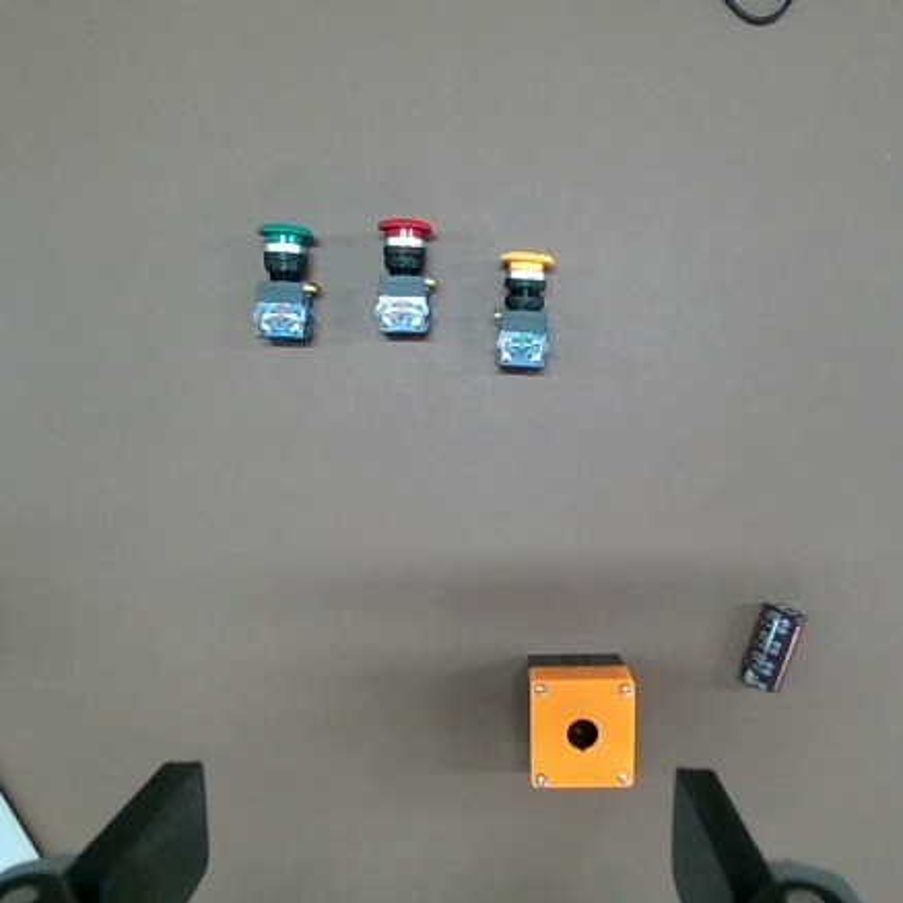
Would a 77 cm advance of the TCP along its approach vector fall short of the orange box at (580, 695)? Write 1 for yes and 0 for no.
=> 0
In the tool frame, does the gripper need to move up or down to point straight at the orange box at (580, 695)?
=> down
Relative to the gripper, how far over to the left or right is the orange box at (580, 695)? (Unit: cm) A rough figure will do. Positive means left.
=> -7
